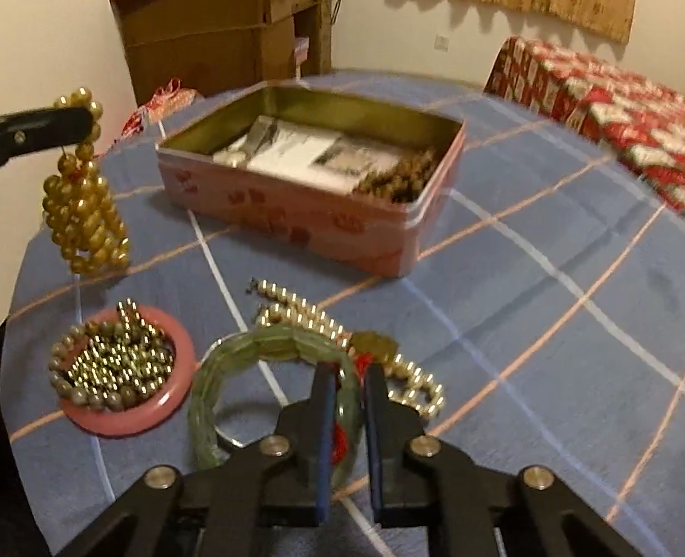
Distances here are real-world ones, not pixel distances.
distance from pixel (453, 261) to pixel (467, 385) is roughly 8.6 cm
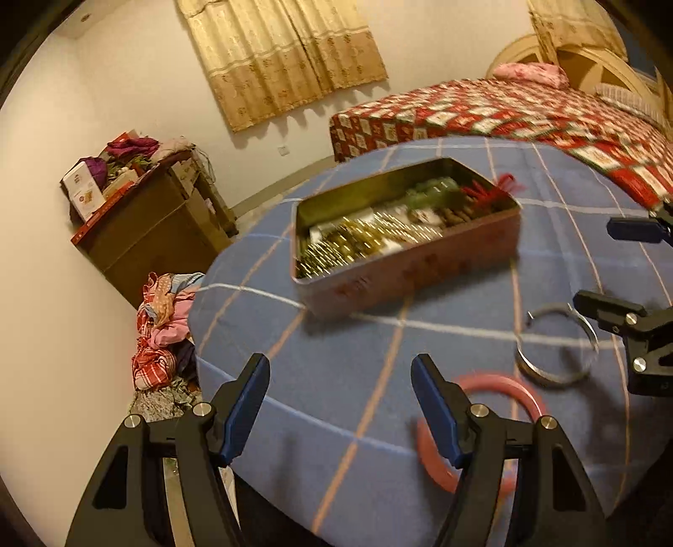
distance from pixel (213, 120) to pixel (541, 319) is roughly 232.5 cm
